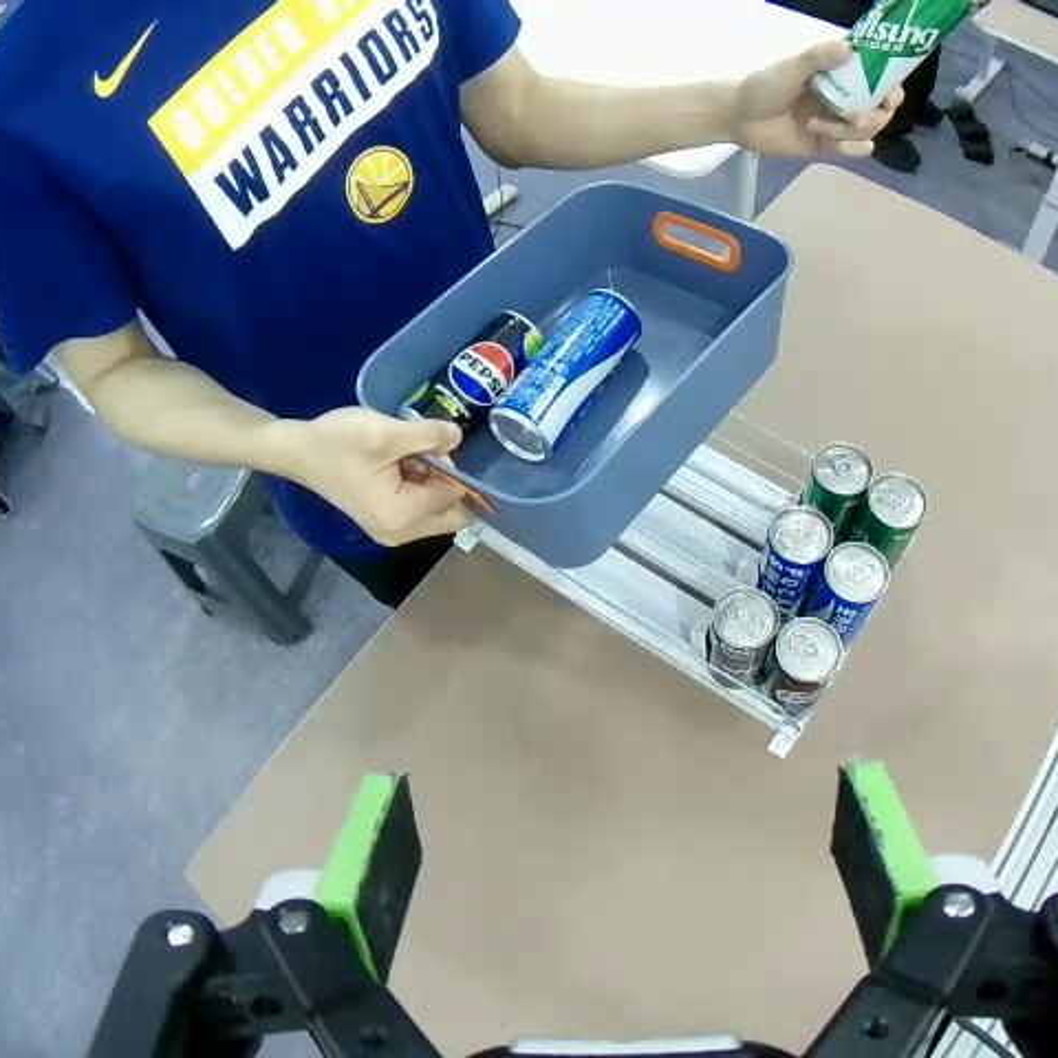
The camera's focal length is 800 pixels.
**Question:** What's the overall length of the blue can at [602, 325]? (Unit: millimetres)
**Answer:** It comes to about 138 mm.

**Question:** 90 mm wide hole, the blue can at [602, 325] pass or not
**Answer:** yes

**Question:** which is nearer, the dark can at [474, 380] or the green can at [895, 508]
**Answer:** Looks like the dark can.

